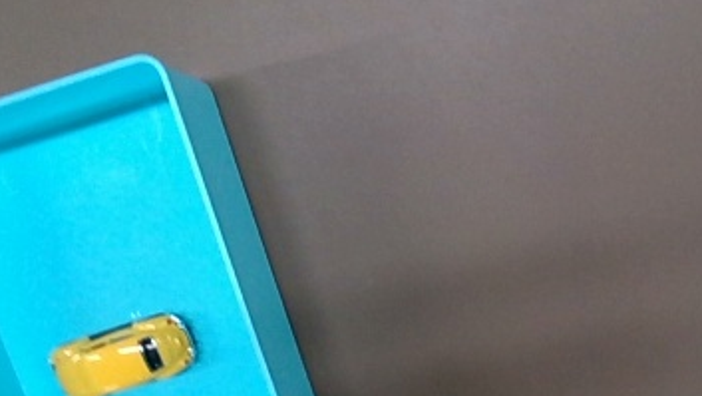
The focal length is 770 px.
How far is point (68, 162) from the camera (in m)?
0.56
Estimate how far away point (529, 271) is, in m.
0.56
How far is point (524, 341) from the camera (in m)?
0.57
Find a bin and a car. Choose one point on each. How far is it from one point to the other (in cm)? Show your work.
Bin: pixel (257, 295), depth ≈ 50.3 cm
Car: pixel (124, 363), depth ≈ 54.5 cm
Gap across the image ≈ 11.5 cm
Depth gap = 54.5 - 50.3 = 4.2 cm
Total distance = √(gap across the image² + depth gap²) = √(11.5² + 4.2²) = 12.2 cm
